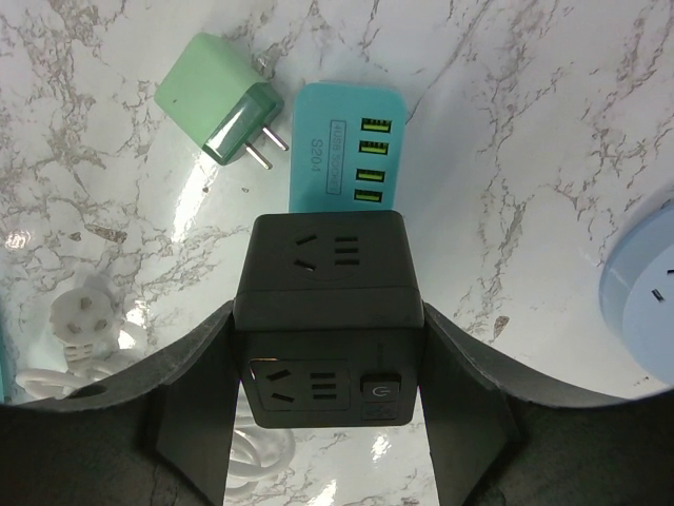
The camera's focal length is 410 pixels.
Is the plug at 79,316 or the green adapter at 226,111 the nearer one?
green adapter
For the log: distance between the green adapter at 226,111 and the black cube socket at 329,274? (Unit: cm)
9.8
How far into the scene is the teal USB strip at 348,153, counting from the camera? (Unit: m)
0.181
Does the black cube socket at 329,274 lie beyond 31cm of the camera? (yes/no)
no
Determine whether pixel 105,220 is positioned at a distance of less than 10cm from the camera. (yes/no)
no
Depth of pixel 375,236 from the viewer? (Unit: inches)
5.8
